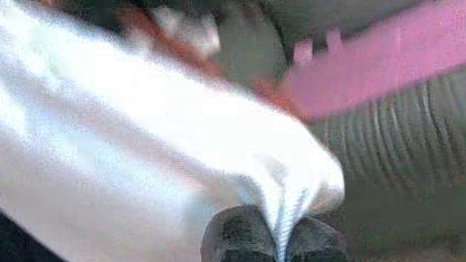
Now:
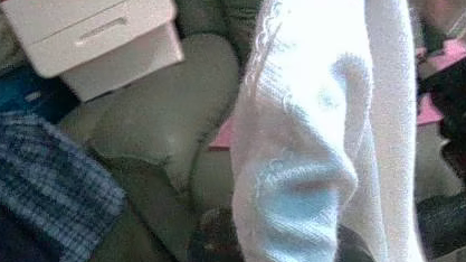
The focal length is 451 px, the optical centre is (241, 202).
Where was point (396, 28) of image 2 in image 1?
moved
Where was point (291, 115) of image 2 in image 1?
moved
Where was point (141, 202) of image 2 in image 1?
hidden
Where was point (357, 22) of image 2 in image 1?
moved
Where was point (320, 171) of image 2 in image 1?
moved
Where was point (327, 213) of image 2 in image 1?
moved
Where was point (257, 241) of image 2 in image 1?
moved
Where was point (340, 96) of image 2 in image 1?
moved
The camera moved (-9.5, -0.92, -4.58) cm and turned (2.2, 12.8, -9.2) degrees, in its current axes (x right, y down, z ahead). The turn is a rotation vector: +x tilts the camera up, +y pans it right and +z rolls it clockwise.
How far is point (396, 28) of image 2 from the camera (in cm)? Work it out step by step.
Same point in image 1: it moved, so can't triangulate
Depth by eye ≈ 8.1 cm
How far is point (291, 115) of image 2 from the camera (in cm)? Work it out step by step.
Same point in image 1: it moved, so can't triangulate
Depth by eye ≈ 6.0 cm
